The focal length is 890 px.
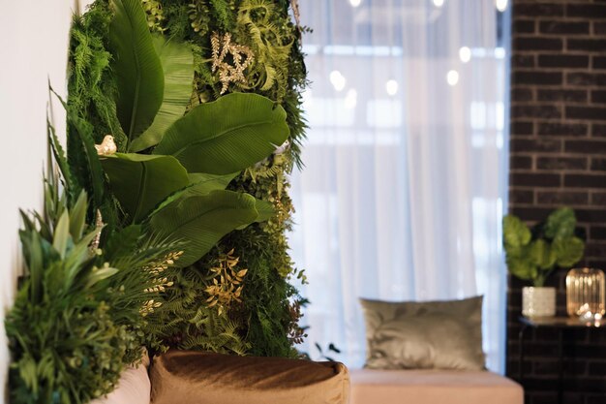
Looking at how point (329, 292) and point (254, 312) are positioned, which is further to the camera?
point (329, 292)

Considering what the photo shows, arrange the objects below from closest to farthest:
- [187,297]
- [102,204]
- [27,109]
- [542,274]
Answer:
1. [27,109]
2. [102,204]
3. [187,297]
4. [542,274]

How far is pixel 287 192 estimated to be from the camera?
3.89 m

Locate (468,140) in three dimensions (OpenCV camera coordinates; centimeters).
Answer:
(108, -40, 582)

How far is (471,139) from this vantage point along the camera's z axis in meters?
5.84

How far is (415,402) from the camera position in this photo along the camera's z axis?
4.68 m

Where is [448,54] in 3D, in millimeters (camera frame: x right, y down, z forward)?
(952, -962, 5832)

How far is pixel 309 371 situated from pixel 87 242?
3.72 ft

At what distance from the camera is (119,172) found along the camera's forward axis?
2930mm

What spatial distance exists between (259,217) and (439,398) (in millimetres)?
1716

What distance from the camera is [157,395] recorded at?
3027 mm

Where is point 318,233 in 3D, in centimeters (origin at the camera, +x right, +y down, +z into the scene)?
(10, 20, 577)

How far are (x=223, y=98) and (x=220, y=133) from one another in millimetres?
127

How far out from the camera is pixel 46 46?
7.89 ft

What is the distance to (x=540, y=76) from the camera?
5.86 metres

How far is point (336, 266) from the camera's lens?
578cm

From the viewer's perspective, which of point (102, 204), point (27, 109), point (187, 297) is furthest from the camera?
point (187, 297)

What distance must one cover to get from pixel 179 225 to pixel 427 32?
10.1ft

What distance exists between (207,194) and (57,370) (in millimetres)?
1369

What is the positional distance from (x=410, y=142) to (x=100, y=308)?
13.1 feet

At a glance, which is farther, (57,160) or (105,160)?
(105,160)

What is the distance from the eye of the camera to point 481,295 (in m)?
5.61

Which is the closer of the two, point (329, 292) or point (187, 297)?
point (187, 297)
